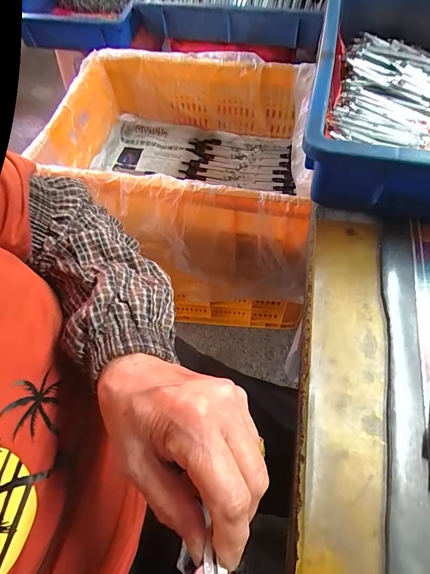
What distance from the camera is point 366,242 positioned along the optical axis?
0.31 meters

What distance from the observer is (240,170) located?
75.9 cm

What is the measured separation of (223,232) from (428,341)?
0.39 metres

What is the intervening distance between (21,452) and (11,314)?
8.7cm

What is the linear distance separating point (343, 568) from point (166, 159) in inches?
30.01

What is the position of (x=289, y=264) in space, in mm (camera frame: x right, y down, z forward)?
(131, -39, 610)

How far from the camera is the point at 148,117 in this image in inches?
31.45

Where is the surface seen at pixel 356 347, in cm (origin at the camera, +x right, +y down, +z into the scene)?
(10.5, 4.5, 25.9)

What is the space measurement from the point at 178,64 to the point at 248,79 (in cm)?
14.0

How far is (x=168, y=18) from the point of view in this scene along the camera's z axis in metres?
0.77

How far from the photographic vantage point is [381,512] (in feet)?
0.68

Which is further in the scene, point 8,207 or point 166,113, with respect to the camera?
point 166,113

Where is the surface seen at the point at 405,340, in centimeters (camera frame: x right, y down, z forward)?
(14.1, 4.0, 25.9)

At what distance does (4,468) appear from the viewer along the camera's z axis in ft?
0.68

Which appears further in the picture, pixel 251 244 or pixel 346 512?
pixel 251 244

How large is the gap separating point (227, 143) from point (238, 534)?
2.527ft

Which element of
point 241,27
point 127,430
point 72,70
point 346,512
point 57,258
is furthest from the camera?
point 72,70

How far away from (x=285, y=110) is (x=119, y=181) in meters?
0.39

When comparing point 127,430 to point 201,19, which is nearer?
point 127,430

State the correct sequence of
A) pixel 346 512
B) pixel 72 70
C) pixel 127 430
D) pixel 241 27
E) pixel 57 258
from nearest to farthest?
pixel 127 430 → pixel 346 512 → pixel 57 258 → pixel 241 27 → pixel 72 70

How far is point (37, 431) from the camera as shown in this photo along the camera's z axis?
0.23 m

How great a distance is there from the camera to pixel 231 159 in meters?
0.78

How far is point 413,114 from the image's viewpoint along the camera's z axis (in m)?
0.37
